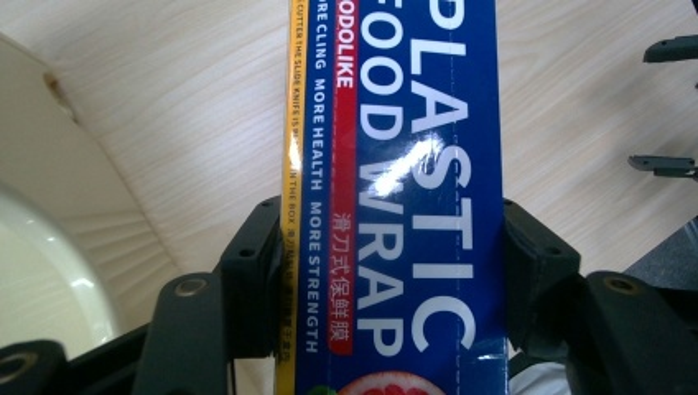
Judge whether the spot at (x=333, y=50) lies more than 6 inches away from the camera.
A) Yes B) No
B
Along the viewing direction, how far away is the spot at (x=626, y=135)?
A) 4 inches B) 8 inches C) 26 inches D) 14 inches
D
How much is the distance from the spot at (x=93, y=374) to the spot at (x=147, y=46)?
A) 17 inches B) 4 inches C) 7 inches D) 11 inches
D
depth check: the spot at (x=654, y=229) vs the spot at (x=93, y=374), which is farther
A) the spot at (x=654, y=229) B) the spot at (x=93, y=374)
A
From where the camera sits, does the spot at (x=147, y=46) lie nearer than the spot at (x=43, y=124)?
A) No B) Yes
A
